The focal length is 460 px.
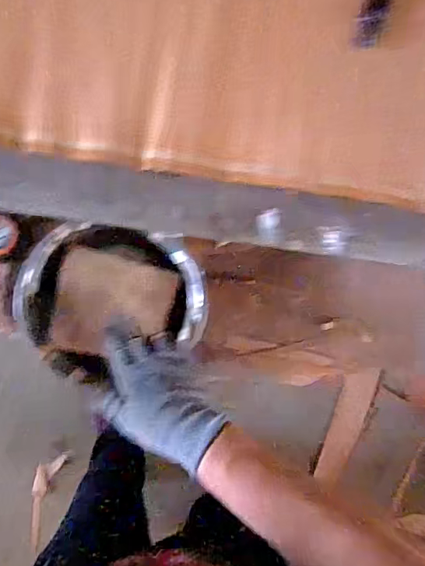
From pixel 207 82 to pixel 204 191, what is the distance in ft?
0.327

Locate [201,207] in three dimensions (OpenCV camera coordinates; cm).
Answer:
(-1.0, -6.9, 41.5)

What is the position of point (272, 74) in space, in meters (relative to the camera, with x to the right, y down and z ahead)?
(0.054, -0.191, 0.414)

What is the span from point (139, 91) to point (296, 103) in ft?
0.470

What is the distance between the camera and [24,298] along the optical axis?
1.648 feet

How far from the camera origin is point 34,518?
112.4cm

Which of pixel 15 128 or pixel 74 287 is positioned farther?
pixel 74 287

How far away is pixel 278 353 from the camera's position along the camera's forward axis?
0.610m

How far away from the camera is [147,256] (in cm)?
54.7

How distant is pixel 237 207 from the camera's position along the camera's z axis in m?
0.417

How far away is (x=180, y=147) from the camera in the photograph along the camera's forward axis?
0.403 m

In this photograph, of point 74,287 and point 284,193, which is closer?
point 284,193

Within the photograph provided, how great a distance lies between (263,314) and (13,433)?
0.895 m

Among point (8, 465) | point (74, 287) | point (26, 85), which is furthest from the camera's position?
point (8, 465)

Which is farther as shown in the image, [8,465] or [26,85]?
[8,465]

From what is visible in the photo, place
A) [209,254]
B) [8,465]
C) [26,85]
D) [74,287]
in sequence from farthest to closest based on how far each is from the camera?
1. [8,465]
2. [209,254]
3. [74,287]
4. [26,85]

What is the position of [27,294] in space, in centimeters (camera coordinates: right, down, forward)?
(-20.6, 1.2, 50.4)

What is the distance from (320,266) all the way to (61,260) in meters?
0.324

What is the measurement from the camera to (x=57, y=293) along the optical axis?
521 mm

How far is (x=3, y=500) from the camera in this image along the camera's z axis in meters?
1.172

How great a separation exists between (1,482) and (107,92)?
111.5 cm

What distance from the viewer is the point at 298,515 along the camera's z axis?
376mm

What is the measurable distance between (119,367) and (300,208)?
23.6 centimetres
